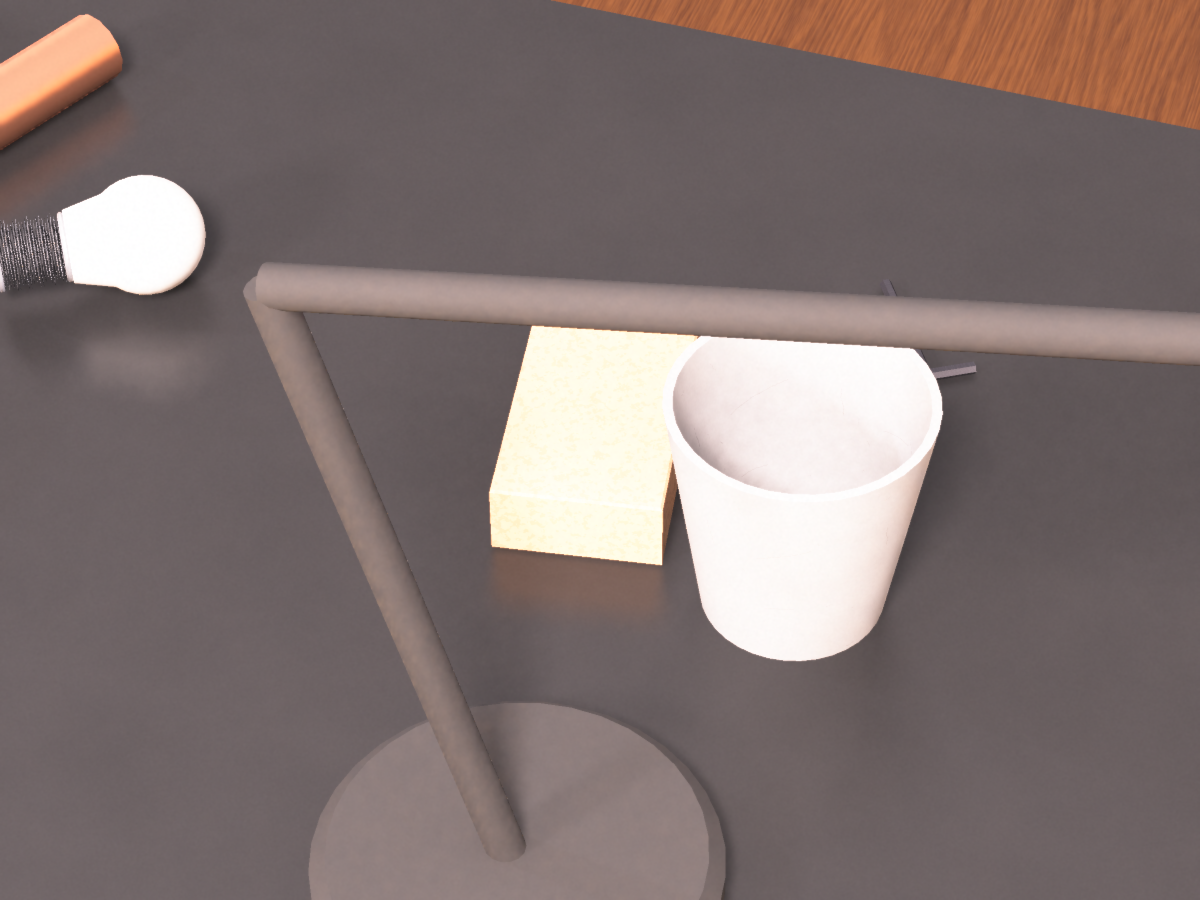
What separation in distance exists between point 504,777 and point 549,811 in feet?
0.062

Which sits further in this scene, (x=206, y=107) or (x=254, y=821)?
(x=206, y=107)

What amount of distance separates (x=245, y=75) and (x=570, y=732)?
0.370 meters

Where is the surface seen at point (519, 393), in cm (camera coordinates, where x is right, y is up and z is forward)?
(-2.7, 1.9, 103.1)

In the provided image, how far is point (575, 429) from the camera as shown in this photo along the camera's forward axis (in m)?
1.019

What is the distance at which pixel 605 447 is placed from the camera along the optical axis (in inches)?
39.88

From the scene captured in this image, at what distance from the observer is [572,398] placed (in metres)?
1.029

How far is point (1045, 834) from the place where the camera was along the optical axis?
93.2 cm

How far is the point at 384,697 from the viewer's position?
972mm

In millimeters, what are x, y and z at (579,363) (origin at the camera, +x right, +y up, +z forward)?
(-7, 29, 1042)

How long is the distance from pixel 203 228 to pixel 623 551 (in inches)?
8.05

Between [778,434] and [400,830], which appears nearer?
[400,830]

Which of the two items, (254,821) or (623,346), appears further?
(623,346)

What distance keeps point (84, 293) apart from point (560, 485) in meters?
0.213

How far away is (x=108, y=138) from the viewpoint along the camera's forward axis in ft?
3.842

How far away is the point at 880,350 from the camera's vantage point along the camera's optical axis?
96.7cm

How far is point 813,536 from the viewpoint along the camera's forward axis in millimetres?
927

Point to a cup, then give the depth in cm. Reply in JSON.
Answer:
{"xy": [801, 444], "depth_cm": 100.0}
